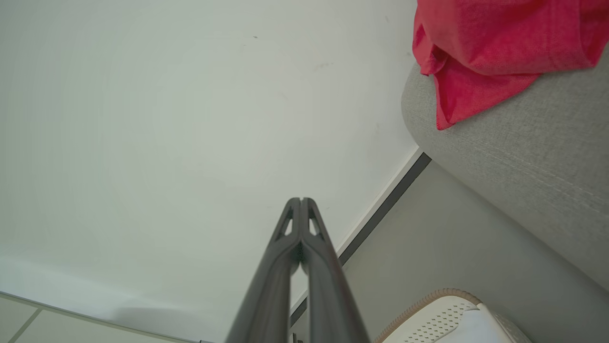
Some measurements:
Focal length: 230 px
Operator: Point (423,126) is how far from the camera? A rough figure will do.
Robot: Somewhere near 32 cm.
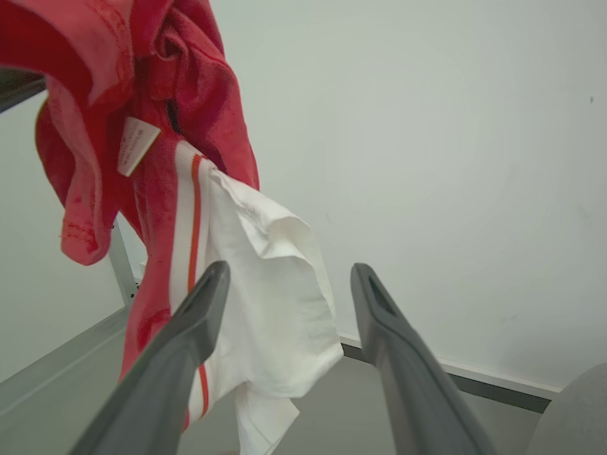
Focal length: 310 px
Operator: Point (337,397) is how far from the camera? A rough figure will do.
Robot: Somewhere near 68 cm.
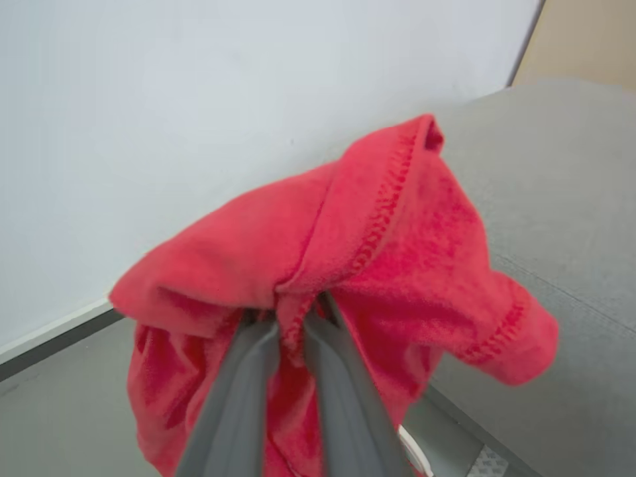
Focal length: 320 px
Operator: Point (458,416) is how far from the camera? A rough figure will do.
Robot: Somewhere near 48 cm.
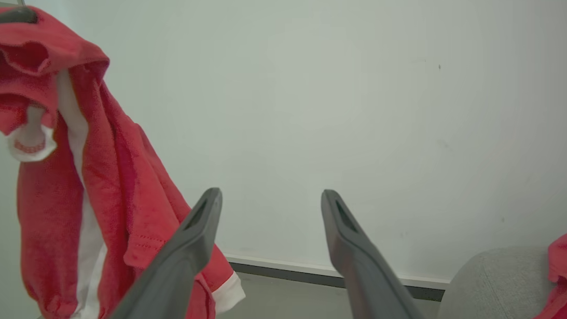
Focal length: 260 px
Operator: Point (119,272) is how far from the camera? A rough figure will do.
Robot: Somewhere near 16 cm.
